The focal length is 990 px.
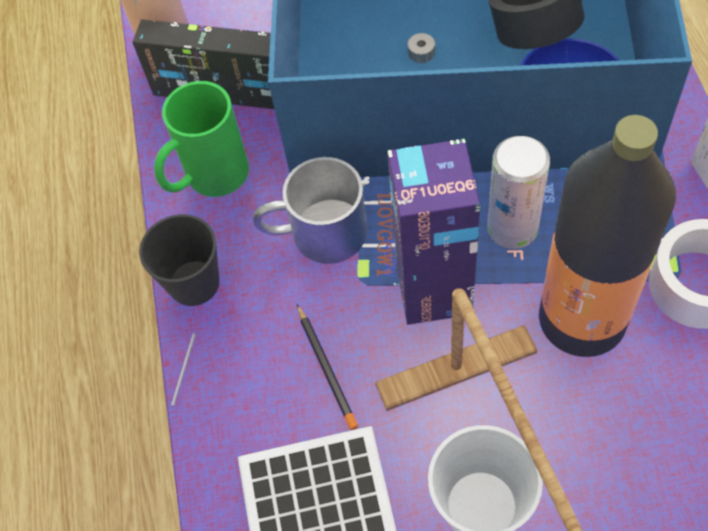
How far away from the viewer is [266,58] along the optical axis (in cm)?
107.6

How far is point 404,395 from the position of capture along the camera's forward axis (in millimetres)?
962

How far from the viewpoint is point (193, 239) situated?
1030 mm

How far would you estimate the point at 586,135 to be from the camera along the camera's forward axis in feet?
3.388

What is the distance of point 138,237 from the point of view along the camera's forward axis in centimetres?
199.7

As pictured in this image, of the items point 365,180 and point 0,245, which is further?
point 0,245

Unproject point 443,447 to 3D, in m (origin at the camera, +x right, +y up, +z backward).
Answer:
(0.072, -0.145, -0.793)

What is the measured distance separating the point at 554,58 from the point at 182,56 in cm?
41.9

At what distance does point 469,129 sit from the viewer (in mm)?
1023

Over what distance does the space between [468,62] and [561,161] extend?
178mm

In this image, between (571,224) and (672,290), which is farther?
(672,290)

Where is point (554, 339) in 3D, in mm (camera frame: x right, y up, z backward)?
(197, -72, -976)

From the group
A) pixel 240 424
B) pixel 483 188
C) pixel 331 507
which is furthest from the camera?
pixel 483 188

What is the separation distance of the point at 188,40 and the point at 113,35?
4.127ft

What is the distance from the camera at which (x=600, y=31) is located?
117.0 cm

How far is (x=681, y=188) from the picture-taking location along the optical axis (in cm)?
106.3

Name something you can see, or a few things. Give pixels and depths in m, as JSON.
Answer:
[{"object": "gear", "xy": [421, 48], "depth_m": 1.157}, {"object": "mug", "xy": [320, 202], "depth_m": 1.083}, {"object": "cup", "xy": [182, 257], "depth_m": 1.052}, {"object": "bottle", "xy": [605, 240], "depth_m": 0.783}]

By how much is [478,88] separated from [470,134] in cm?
7.6
